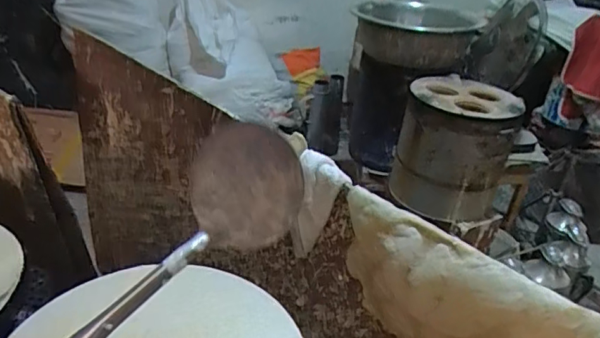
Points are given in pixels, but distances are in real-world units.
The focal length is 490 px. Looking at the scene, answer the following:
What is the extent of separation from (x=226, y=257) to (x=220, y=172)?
0.70 m

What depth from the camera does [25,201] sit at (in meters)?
1.27

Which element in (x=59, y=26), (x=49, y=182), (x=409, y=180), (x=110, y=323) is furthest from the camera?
(x=59, y=26)

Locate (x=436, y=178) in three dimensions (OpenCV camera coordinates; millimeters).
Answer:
(451, 30, 1633)

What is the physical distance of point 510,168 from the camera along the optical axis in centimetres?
199.9

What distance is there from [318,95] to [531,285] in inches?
92.55

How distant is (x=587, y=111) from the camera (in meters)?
2.17

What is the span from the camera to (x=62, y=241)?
1261mm

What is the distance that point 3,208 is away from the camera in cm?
131.0

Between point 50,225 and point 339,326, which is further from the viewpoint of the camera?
point 50,225

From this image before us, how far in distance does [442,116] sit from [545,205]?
4.070ft

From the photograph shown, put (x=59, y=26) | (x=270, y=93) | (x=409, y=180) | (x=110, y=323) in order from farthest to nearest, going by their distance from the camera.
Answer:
1. (x=270, y=93)
2. (x=59, y=26)
3. (x=409, y=180)
4. (x=110, y=323)

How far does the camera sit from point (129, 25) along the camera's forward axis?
257.1cm

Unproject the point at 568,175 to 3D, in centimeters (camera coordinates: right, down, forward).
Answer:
(132.3, 3.3, 243.2)

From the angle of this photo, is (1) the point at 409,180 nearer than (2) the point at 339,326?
No

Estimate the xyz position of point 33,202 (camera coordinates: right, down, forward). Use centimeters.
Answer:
(-68.0, 8.5, 126.2)

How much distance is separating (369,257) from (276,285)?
1.005 feet

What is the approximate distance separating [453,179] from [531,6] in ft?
2.45

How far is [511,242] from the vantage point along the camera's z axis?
2.02 m

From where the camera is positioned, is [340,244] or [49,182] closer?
[340,244]

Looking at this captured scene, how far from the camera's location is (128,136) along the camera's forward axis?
130.5cm

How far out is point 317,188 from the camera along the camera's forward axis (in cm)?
77.3

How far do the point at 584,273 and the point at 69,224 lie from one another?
1.79m
